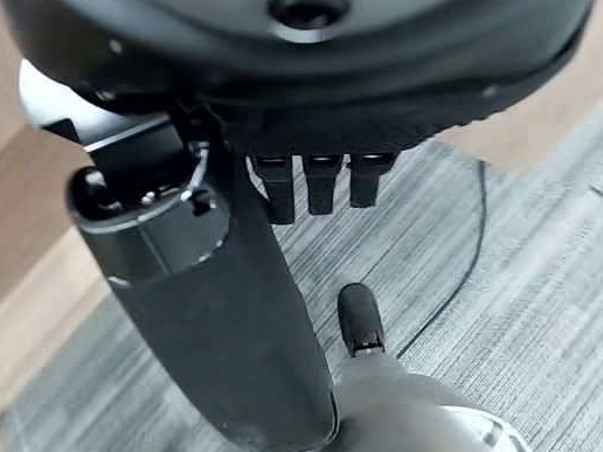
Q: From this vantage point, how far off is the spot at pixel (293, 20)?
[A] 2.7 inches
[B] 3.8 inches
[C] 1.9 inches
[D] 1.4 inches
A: C
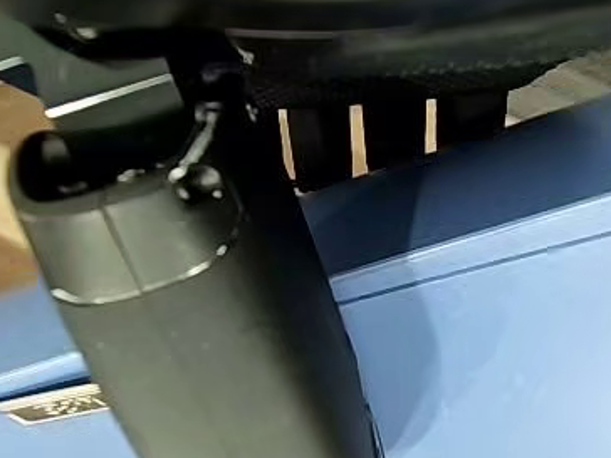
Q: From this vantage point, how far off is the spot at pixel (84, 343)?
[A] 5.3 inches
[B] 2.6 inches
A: B
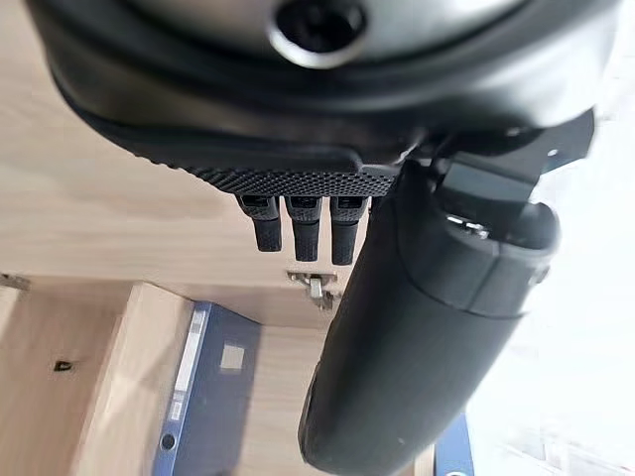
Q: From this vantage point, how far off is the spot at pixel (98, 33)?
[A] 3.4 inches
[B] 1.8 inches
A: B
